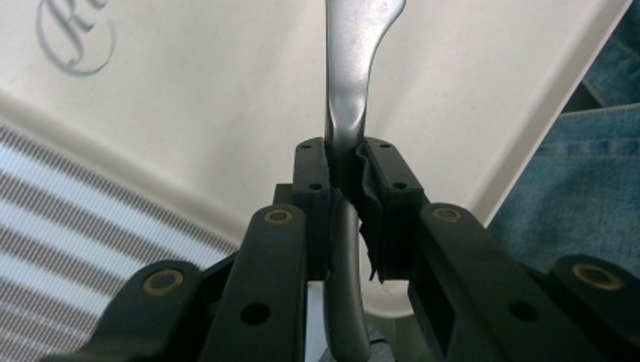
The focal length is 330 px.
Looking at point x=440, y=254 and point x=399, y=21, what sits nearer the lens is point x=440, y=254.
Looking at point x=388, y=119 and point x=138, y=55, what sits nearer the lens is point x=138, y=55.
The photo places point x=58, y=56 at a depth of 13.7 cm.
